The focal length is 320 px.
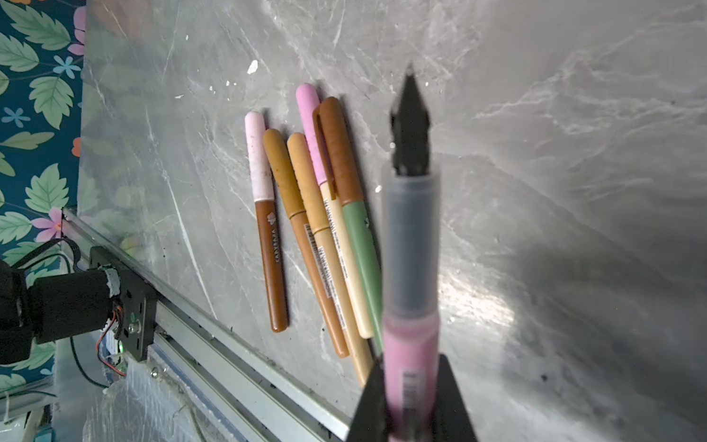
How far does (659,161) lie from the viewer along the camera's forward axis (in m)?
0.088

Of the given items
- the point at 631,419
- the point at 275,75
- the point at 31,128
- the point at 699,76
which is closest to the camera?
the point at 699,76

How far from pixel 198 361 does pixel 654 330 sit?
13.32 inches

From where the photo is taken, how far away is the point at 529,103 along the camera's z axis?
11.4 centimetres

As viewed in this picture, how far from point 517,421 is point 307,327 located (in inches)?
5.09

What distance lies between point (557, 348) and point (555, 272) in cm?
2.7

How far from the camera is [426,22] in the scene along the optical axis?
0.467ft

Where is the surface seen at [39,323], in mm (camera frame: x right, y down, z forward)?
(-294, 88, 372)

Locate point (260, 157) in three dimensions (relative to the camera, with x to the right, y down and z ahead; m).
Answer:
(-0.060, -0.041, 0.225)

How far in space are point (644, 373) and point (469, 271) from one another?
0.219 feet

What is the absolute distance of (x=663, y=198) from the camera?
88mm

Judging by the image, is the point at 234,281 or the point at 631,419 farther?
the point at 234,281

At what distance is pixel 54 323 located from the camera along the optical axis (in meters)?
0.378

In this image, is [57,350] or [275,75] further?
[57,350]

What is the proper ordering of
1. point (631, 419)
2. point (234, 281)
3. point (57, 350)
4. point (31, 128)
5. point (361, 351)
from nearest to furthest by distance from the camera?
point (631, 419) → point (361, 351) → point (234, 281) → point (31, 128) → point (57, 350)

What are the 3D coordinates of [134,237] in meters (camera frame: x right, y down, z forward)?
(-0.248, 0.015, 0.422)

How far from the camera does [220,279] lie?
0.287m

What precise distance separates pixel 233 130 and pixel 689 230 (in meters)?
0.277

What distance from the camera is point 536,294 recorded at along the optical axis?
0.118 metres

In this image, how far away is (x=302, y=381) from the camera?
220 millimetres

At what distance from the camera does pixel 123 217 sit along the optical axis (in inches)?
17.56

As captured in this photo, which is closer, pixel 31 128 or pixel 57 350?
pixel 31 128

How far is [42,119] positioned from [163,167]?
417 mm
